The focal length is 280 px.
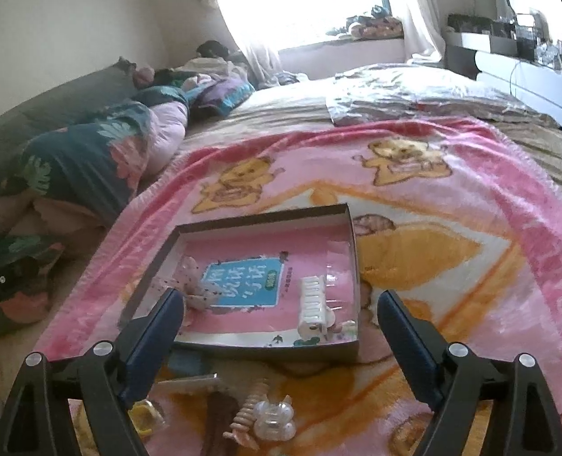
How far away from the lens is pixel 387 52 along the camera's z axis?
86.41 inches

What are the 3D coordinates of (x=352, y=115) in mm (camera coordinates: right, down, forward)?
(210, -331, 738)

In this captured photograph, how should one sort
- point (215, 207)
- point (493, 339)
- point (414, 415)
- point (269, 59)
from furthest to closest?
point (269, 59) → point (215, 207) → point (493, 339) → point (414, 415)

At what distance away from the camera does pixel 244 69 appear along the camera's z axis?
7.274 ft

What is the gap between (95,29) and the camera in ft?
4.64

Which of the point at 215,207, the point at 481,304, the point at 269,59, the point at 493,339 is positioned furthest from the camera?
the point at 269,59

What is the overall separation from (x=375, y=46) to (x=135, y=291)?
2.88m

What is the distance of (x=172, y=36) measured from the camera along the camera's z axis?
2.24 m

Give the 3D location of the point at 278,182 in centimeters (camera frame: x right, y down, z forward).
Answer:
(-0.6, -9.5, 57.3)

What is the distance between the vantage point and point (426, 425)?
167mm

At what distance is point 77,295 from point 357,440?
0.55 meters

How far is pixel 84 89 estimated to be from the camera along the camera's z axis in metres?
1.33

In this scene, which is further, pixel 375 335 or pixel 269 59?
pixel 269 59

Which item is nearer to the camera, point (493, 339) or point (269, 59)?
point (493, 339)

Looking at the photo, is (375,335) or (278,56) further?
(278,56)

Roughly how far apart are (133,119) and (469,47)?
2.51 meters

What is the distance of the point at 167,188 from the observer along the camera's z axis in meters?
0.67

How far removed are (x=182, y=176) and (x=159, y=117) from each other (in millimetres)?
419

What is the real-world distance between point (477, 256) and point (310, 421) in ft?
0.93

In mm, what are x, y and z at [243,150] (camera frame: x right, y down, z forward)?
(-103, -215, 734)

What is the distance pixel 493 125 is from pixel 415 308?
661mm

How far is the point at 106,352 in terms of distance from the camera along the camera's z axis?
6.8 cm

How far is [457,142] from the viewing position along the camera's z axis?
51.8cm
